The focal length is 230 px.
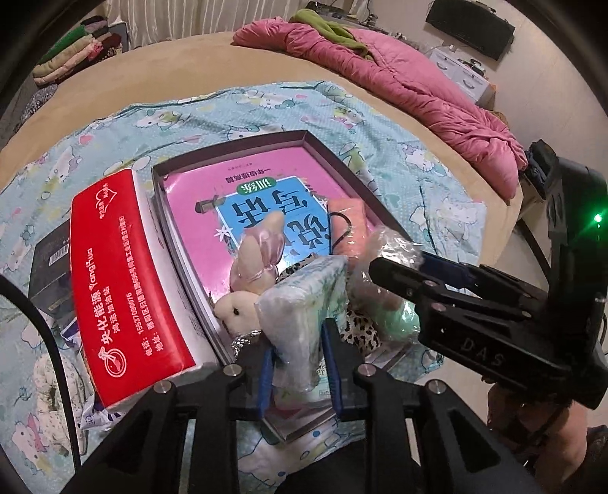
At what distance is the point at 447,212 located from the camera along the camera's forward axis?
0.336 meters

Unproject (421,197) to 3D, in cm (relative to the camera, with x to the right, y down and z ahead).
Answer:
(19.4, -11.1, 33.4)

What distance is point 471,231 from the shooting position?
0.312m

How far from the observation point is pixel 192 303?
0.168 metres

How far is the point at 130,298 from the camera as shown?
10.7 centimetres

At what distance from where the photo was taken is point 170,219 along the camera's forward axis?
0.215 metres

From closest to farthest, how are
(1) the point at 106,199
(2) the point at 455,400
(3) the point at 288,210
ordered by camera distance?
1. (2) the point at 455,400
2. (1) the point at 106,199
3. (3) the point at 288,210

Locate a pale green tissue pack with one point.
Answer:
[304, 300]

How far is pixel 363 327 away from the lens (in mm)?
180

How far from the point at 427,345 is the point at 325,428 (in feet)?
0.434

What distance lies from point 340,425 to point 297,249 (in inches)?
6.96

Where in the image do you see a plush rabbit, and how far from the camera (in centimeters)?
[250,274], 16.0 centimeters

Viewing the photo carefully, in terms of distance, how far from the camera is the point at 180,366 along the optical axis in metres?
0.101

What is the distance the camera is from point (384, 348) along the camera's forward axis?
0.198m

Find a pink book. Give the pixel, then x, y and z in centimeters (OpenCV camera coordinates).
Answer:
(227,205), at (-8.2, -6.7, 24.5)

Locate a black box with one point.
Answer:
(49,258)

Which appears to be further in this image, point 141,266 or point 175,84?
point 175,84

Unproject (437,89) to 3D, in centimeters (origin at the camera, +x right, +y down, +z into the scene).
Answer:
(46.4, -60.3, 52.0)

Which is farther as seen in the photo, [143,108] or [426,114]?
[426,114]

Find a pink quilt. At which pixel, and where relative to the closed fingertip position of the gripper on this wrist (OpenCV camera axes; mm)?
(418, 83), offset (374, -621, 378)

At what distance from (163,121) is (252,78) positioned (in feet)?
0.980

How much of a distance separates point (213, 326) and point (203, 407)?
13.5 centimetres

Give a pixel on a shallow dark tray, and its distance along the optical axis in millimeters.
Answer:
(333, 170), 302 millimeters
